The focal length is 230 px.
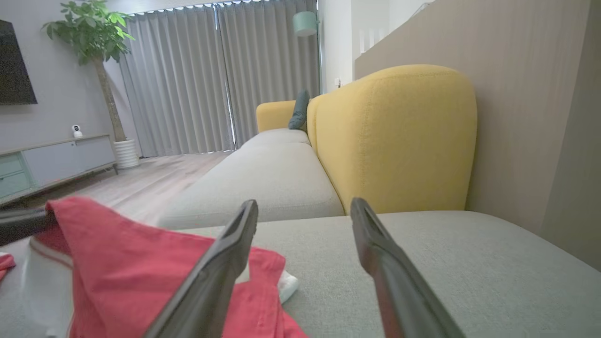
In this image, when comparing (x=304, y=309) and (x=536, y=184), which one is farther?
(x=536, y=184)

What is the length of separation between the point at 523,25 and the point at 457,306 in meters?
0.56

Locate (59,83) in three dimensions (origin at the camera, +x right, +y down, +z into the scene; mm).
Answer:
(-2651, -1145, 2405)

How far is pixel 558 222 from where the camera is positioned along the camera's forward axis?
0.43 meters

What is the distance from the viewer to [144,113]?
11.943ft

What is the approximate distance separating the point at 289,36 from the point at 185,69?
1.65 metres

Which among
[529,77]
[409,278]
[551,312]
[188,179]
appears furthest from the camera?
[188,179]

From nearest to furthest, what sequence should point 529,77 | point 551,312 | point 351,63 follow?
point 551,312 → point 529,77 → point 351,63

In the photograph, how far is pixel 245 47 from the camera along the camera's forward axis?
11.252 ft

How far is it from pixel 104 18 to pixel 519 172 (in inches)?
156.28

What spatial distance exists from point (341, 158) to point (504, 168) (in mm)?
397

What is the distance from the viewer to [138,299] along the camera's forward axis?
0.20 metres

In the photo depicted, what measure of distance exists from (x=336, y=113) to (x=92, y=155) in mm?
2870

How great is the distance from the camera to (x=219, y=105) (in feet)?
12.01

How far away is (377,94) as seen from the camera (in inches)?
21.10

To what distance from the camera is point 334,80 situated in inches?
98.08

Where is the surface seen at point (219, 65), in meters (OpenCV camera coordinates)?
(-1.225, -1.857, 3.480)

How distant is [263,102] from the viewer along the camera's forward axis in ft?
12.08

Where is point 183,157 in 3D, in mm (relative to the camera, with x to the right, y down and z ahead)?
(-1815, -467, 3562)

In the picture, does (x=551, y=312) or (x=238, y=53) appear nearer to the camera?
(x=551, y=312)

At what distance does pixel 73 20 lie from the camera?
94.09 inches

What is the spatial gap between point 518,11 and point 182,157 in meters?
3.87

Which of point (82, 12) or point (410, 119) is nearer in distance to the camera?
point (410, 119)
